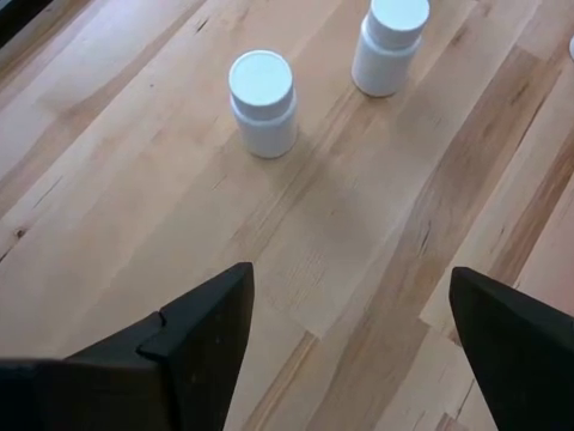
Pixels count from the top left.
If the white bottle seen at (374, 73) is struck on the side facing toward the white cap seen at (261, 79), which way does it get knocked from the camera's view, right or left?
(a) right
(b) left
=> (a) right
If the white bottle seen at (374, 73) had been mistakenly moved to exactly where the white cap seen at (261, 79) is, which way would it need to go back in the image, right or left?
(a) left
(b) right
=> (b) right
